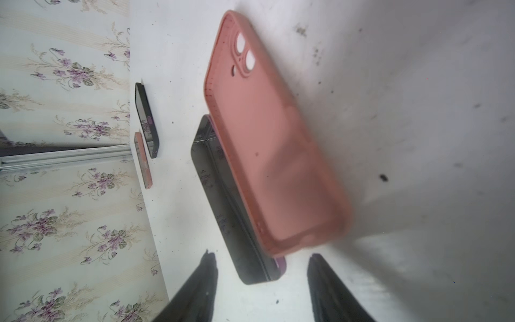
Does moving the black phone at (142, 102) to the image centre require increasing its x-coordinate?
yes
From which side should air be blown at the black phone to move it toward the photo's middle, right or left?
left
